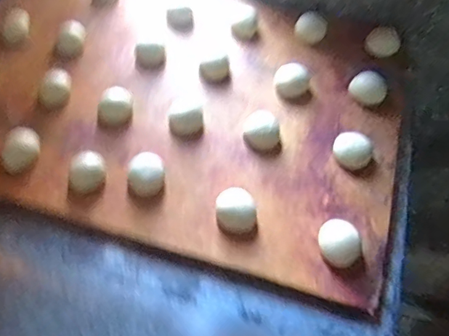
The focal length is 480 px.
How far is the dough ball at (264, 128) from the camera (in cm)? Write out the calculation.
Edge pixels: (261, 109), (262, 153)
Physical span ≈ 5.2 cm
Span in pixels = √((262 - 261)² + (153 - 109)²) = 44 px
Depth = focal length · physical span / span in pixels = 480 · 5.2 / 44 = 56.7 cm
